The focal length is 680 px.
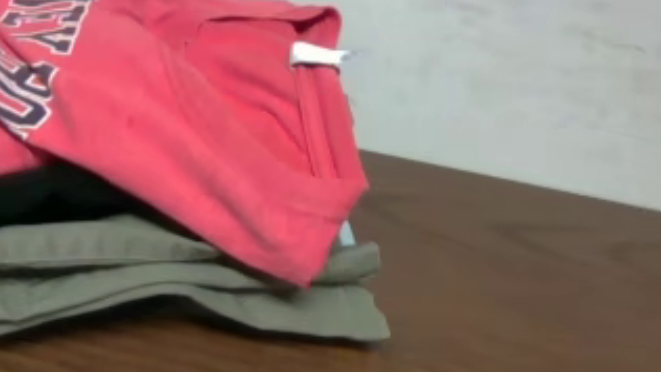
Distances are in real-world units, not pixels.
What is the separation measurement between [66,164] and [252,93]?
9.8cm

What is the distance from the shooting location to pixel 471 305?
1.446 ft

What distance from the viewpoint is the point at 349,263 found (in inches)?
14.92

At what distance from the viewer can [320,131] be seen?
0.34 m

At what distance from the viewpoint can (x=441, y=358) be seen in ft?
1.26

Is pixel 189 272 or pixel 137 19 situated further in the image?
pixel 137 19

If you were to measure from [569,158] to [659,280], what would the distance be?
13.9 cm

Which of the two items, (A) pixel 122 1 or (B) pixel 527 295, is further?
(B) pixel 527 295

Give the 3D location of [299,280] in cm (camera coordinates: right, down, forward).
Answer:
(-1.6, 4.6, 32.8)

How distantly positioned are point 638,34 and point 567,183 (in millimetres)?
140

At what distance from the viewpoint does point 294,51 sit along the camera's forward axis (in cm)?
36.7

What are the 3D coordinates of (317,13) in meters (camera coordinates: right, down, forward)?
(-0.009, -0.107, 0.437)

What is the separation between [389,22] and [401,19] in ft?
0.03

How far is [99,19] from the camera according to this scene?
337mm

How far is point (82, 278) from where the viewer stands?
31.2cm

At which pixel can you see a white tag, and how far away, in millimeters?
[315,55], 368 millimeters

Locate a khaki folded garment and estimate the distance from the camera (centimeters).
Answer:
[101, 280], 31.3 centimeters

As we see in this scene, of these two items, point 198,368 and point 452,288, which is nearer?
point 198,368

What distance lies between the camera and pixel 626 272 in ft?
1.74
